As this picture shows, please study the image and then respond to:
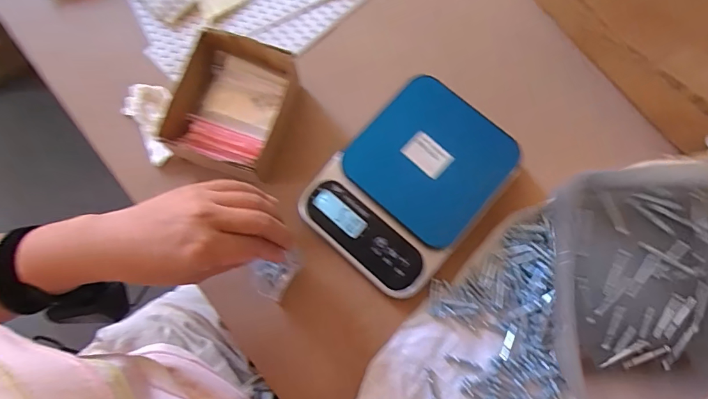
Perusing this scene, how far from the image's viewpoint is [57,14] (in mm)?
496

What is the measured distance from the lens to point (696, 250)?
0.995ft

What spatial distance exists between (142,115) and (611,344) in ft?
1.585

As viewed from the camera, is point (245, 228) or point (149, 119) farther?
point (149, 119)

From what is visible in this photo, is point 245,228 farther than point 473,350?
No

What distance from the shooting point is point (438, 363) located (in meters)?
0.403

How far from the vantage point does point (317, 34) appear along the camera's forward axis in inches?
19.29

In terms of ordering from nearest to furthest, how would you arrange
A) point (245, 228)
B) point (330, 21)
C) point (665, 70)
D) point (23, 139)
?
1. point (245, 228)
2. point (665, 70)
3. point (330, 21)
4. point (23, 139)

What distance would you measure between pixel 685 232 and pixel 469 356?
8.04 inches

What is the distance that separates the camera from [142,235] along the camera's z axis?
311 mm

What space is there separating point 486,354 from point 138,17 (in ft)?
1.737

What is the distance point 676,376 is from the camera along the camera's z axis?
0.301 m

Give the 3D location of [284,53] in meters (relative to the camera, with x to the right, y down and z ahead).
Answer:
(-0.069, -0.146, 0.424)

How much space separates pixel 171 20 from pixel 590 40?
470mm

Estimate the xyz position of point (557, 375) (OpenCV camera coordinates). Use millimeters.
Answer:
(189, 163, 393)

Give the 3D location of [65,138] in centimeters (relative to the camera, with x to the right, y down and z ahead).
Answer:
(-91.2, -19.3, 134.0)

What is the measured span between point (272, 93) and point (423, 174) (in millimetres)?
180

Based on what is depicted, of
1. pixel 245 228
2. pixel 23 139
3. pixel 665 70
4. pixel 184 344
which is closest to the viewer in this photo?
pixel 245 228

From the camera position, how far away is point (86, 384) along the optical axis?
0.854 feet

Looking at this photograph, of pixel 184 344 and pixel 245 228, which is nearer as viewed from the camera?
pixel 245 228

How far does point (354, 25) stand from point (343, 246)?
0.883 ft

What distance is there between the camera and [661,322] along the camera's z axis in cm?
30.3

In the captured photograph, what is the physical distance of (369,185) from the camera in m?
0.415
